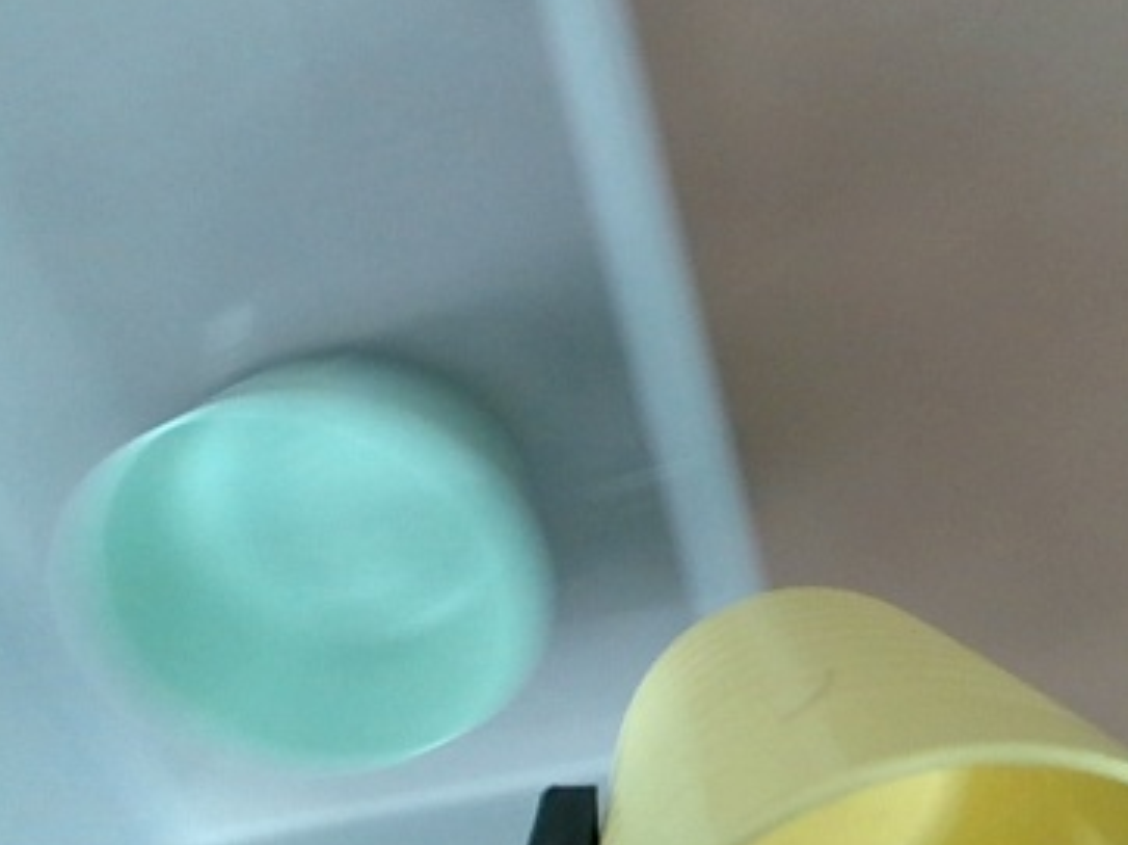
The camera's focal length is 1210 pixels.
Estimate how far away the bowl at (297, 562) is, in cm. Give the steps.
Physical span ~ 13.1 cm
Opposite edges: (128, 664), (514, 489)
Span in pixels = sqrt((514 - 128)**2 + (664 - 489)**2) = 424 px
Distance from the camera = focal length * physical span / span in pixels = 1210 * 13.1 / 424 = 37.4 cm
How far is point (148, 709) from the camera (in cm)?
40.2
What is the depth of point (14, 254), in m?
0.323
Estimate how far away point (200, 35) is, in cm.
29.4
